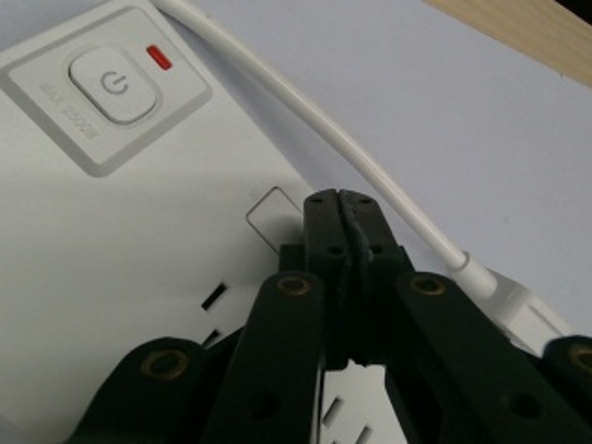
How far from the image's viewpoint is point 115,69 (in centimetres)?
9.5

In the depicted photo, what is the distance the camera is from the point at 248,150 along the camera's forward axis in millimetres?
109

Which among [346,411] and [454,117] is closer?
[346,411]

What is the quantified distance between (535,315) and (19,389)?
149mm

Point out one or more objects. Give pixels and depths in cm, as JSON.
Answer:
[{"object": "power strip", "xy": [58, 230], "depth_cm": 8.5}, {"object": "red light", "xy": [160, 56], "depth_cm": 10.1}]

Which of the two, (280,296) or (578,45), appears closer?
(280,296)

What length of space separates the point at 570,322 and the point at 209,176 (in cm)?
20.7

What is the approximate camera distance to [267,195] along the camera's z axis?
0.109 meters

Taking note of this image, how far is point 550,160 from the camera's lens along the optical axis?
0.229m

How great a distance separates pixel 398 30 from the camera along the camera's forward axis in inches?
7.36

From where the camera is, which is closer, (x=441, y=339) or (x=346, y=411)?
(x=441, y=339)

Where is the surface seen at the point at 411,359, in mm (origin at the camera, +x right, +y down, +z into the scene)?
(20, 23, 67)

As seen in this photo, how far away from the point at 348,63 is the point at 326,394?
0.128m

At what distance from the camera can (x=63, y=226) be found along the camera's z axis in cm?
8.6

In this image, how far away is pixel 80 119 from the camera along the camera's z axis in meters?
0.089

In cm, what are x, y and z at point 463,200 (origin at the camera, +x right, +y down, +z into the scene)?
(7.8, -1.0, 18.5)

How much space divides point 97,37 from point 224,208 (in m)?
0.049

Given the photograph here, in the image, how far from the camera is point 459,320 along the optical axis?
6.3 centimetres
